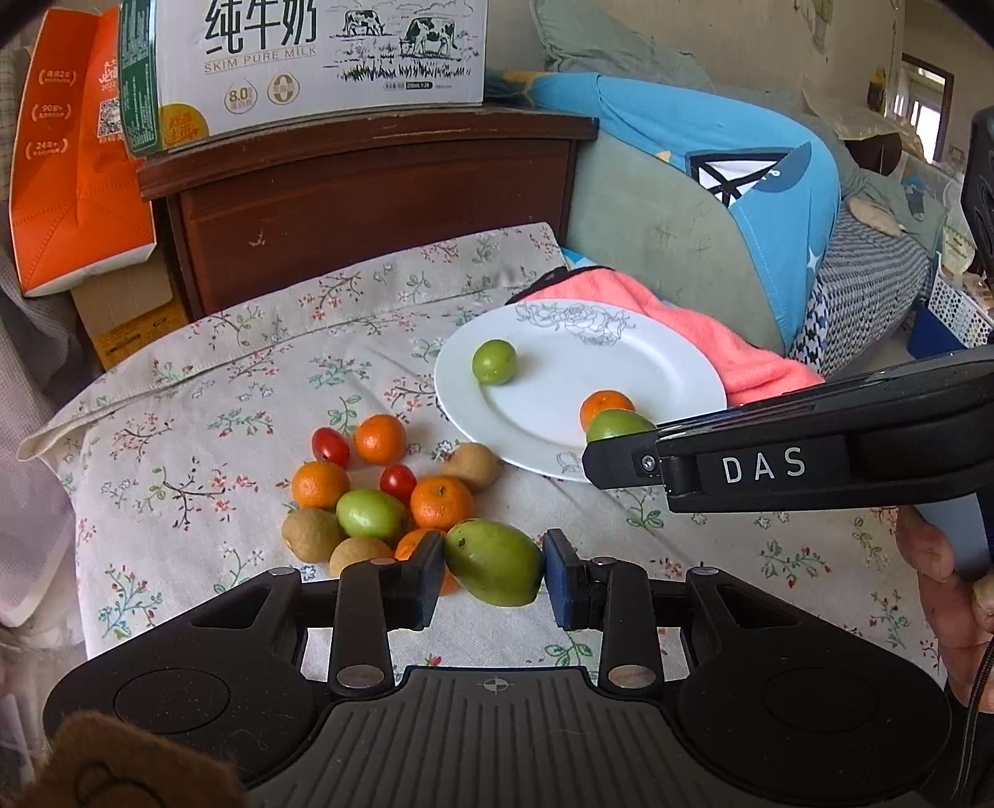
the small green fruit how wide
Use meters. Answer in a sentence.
From the image, the width of the small green fruit is estimated at 0.030 m.
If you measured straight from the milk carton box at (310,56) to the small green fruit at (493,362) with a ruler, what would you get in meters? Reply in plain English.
Straight-line distance, the milk carton box to the small green fruit: 0.344 m.
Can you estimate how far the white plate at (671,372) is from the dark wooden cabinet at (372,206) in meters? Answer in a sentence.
As the crow flies, the dark wooden cabinet to the white plate is 0.308 m.
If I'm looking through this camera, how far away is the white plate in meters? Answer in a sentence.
Judging by eye, the white plate is 0.328 m from the camera.
